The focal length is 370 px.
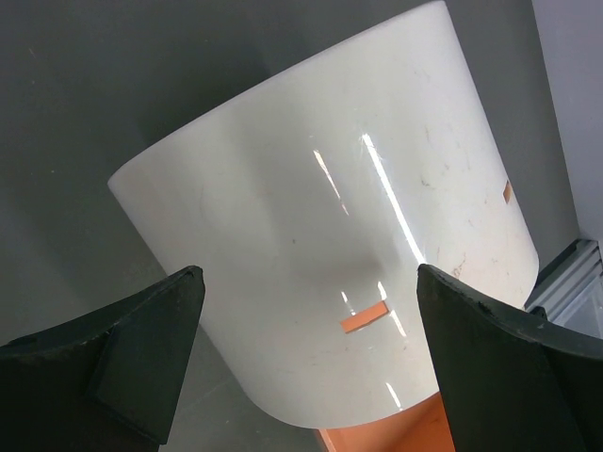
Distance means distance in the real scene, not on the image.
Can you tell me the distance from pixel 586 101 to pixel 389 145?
2.198 ft

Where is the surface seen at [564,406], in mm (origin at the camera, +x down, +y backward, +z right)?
(30, -60, 43)

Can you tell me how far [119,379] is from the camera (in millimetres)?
86

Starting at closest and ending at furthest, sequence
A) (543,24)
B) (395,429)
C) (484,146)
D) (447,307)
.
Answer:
1. (447,307)
2. (484,146)
3. (395,429)
4. (543,24)

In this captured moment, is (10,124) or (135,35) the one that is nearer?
(10,124)

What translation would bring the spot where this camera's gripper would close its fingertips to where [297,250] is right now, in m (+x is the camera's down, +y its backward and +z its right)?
(-0.009, -0.006, -0.005)

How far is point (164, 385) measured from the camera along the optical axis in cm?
11.1

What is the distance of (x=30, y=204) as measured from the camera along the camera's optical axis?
0.984ft

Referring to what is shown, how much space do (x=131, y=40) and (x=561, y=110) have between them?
2.285 feet

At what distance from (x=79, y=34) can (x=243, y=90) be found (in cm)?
14.7

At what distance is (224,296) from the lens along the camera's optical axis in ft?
0.570

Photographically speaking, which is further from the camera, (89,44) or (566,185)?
(566,185)

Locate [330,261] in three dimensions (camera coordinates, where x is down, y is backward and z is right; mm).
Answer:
(15, -158, 10)

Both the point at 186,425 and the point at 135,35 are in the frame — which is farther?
the point at 186,425

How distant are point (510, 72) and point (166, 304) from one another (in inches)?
25.62

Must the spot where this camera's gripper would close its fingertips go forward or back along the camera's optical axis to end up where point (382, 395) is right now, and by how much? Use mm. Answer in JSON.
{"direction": "forward", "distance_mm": 30}

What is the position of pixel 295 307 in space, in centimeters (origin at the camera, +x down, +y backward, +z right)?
(3.6, -16.5, -0.5)

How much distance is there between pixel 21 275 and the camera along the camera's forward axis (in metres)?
0.300

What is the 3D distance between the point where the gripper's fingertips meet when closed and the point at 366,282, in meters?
0.029

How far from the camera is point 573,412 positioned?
0.059 metres

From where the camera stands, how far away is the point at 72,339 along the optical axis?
76 mm

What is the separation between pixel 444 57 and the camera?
17.8cm

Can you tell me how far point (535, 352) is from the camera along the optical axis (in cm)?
6.8

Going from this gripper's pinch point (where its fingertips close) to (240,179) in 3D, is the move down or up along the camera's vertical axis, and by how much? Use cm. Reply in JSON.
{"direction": "up", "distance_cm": 3.8}

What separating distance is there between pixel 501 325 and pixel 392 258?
80mm

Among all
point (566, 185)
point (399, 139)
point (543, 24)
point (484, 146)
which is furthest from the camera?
point (566, 185)

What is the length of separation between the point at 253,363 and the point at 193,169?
111mm
